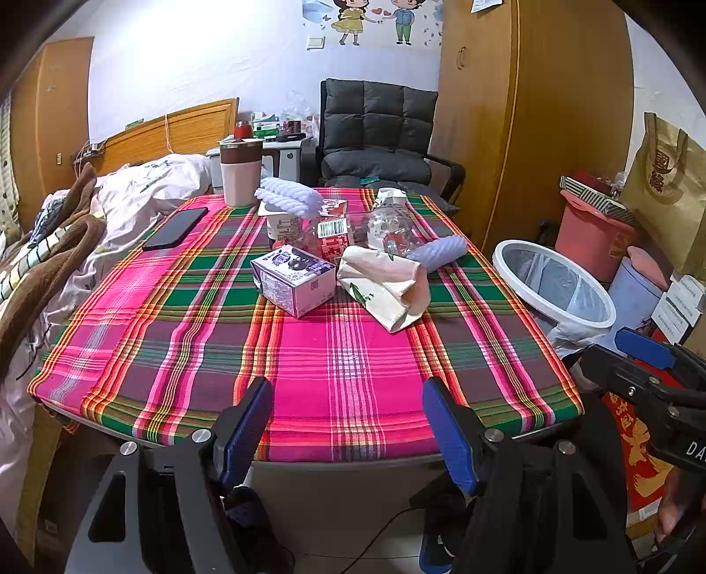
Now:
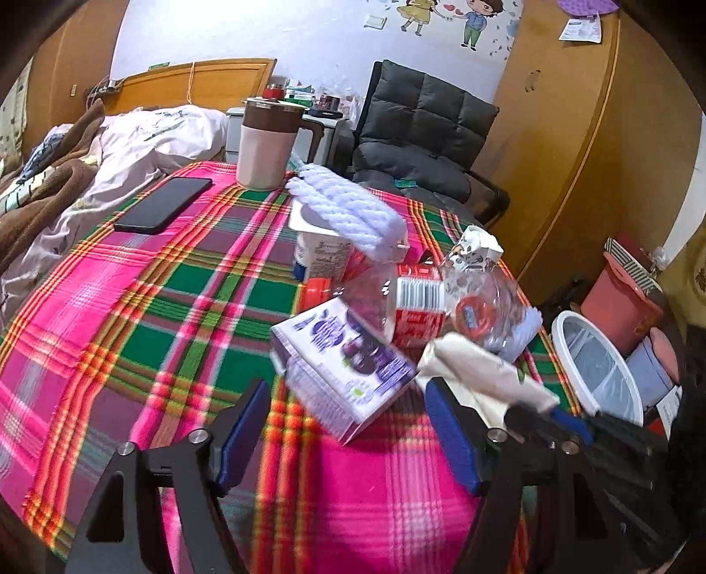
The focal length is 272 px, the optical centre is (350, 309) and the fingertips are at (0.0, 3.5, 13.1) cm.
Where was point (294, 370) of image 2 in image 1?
[263, 280]
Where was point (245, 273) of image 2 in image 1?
[239, 254]
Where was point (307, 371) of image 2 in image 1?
[269, 276]
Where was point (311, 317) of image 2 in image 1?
[272, 254]
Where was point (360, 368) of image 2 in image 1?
[297, 268]
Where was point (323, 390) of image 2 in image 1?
[277, 281]
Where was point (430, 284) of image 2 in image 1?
[337, 221]
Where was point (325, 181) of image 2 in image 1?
[275, 185]
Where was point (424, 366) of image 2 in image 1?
[342, 269]
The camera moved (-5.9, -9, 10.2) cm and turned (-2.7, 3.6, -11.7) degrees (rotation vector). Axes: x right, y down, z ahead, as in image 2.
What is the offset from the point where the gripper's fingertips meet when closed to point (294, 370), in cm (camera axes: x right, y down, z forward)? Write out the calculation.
Same point in image 1: (263, 280)
Lens distortion: small
With the camera's turn undone = (263, 280) rotated by (2.7, -3.6, 11.7) degrees = (252, 247)
Disparity in y = 247 - 370 = -123 px
Pixels from centre = 247 - 309 = -62 px
Depth = (focal length · move down - pixels from centre · move ahead) / disparity = (272 · (-9) - (-62) · 10.2) / (-123) = (-2448 - (-632.4)) / (-123) = -1815.6 / (-123) = 14.8 cm
Right of the camera ≈ -3.1 cm
Down from the camera ≈ 3.5 cm
Offset = (right, down, depth) - fingertips = (-3.1, 3.5, 14.8) - (0.0, 3.5, 13.1) = (-3.1, 0.0, 1.7) cm
If I closed now, would that point be between the fingertips? no
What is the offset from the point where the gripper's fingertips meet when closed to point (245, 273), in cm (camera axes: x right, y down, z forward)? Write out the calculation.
Same point in image 1: (239, 254)
Lens distortion: too large to triangulate
Estimated depth ≈ 22.2 cm
Right of the camera ≈ -9.1 cm
Down from the camera ≈ -3.1 cm
Offset = (right, down, depth) - fingertips = (-9.1, -3.1, 22.2) - (0.0, 3.5, 13.1) = (-9.1, -6.6, 9.1) cm
If I closed now, would that point be between the fingertips? no
